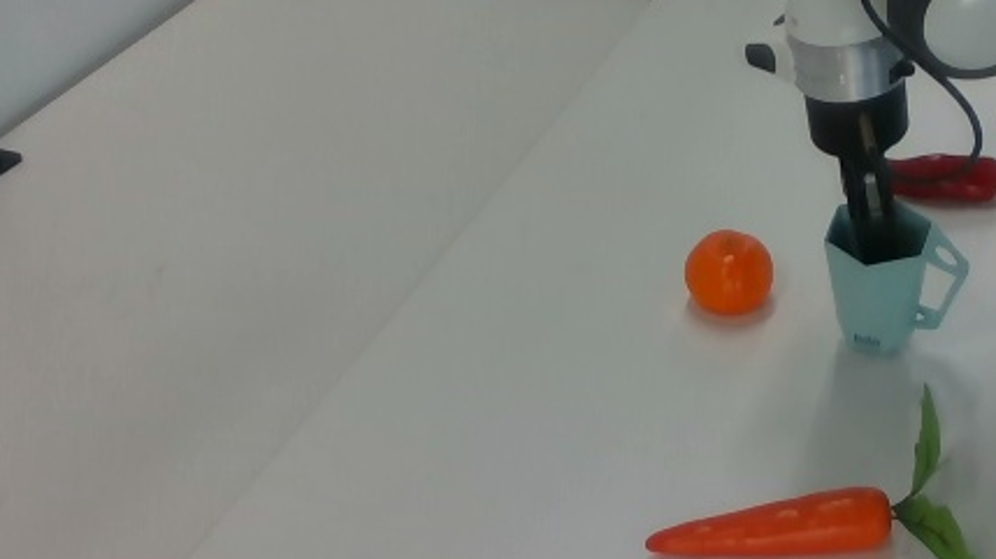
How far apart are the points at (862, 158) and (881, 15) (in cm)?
11.8
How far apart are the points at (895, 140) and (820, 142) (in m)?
0.05
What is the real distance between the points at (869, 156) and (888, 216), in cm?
4.7
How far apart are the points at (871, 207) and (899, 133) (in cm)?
5.8
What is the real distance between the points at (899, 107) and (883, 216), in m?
0.08
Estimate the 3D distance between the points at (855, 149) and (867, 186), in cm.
3.3
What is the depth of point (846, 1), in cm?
95.3
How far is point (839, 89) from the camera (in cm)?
99.8
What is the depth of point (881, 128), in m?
1.03
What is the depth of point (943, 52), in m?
0.87
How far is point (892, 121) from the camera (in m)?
1.03
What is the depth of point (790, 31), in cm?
99.9
